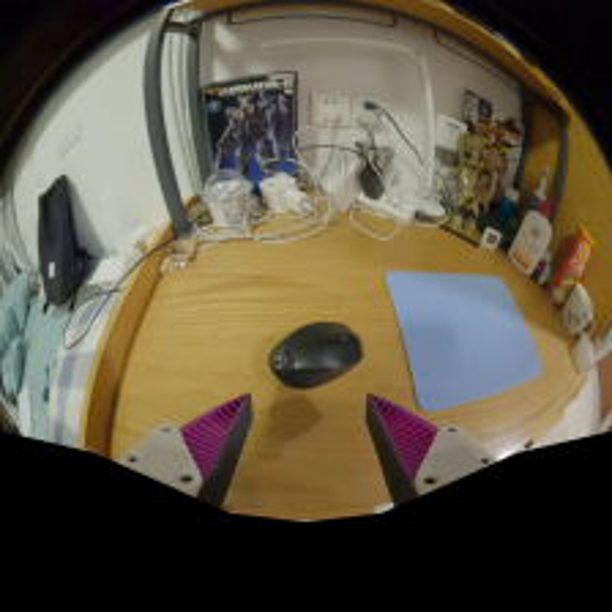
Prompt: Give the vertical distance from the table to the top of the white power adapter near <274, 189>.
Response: Approx. 0.065m

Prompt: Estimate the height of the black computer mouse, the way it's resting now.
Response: Approx. 0.034m

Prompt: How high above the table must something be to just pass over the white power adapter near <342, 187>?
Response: Approx. 0.103m

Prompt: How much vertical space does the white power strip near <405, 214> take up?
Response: Approx. 0.036m

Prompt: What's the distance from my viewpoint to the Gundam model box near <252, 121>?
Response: Approx. 0.360m

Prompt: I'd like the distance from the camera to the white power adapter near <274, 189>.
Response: Approx. 0.423m

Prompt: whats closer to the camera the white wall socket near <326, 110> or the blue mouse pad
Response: The blue mouse pad

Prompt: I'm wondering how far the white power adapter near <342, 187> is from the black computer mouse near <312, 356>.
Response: Approx. 0.329m

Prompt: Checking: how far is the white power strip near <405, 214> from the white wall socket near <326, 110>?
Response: Approx. 0.297m

